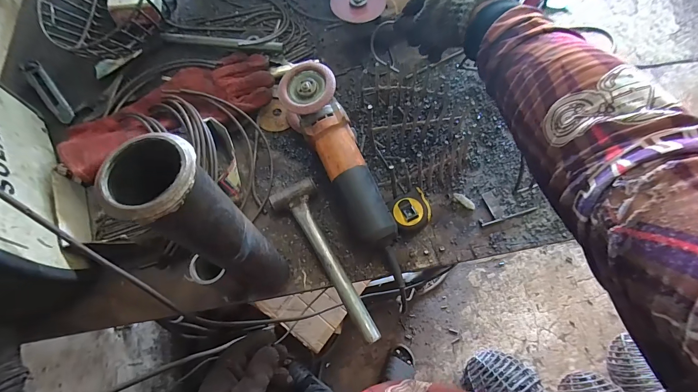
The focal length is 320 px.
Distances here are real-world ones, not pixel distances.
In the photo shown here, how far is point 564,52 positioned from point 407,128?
0.273m

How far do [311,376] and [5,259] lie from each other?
104.7 cm

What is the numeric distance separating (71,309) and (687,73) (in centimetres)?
254.4

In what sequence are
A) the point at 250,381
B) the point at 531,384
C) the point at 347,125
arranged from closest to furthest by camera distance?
the point at 250,381 < the point at 347,125 < the point at 531,384

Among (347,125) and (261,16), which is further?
(261,16)

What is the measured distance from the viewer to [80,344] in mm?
722

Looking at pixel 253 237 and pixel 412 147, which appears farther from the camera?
pixel 412 147

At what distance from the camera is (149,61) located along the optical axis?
1.922 feet

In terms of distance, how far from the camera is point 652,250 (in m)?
0.176

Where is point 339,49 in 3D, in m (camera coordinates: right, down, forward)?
(-0.017, -0.279, 0.605)

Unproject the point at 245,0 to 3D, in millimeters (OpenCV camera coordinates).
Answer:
(-210, -398, 645)

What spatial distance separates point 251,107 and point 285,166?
0.113 m

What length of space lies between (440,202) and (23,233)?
1.706 feet

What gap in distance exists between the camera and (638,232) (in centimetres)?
18.5

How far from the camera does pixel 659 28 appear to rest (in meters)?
1.665

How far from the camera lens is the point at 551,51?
0.899 feet

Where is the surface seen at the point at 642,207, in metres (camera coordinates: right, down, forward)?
(0.170, 0.007, 0.184)

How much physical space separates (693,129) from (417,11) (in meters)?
0.324

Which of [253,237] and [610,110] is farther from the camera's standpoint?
[253,237]

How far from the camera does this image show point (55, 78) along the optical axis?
1.810 feet

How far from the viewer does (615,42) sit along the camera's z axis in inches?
65.09

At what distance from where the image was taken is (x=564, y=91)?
254mm

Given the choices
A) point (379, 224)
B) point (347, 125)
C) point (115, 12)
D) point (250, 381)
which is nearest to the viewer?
point (250, 381)
